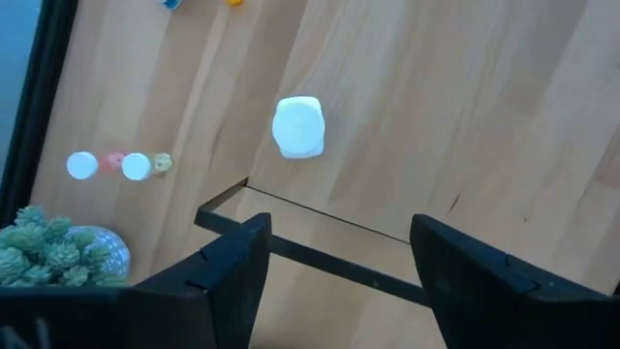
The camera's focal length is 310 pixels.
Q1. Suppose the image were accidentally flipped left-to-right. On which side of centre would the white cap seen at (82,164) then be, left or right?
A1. Right

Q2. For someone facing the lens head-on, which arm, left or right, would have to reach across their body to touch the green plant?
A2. Left

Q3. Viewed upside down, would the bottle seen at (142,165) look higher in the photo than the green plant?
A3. No

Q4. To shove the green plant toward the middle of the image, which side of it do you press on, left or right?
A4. Left

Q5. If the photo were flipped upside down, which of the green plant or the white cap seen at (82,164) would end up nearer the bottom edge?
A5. The white cap

